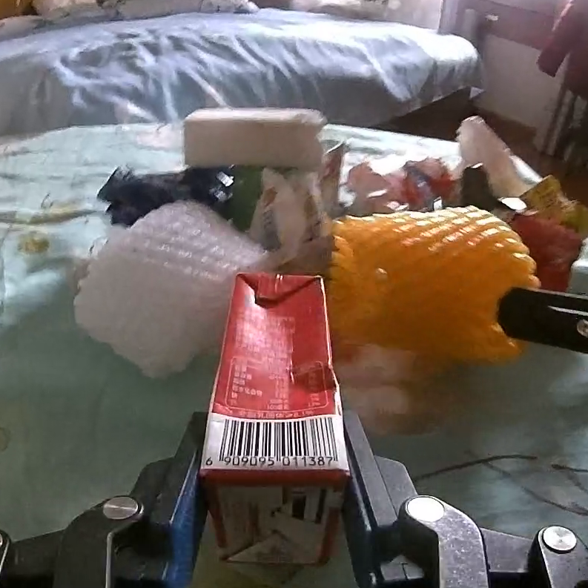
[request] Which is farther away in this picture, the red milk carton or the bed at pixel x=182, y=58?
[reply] bed
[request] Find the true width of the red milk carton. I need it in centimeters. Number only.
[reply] 3.1
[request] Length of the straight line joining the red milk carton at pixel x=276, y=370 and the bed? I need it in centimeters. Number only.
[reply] 60.2
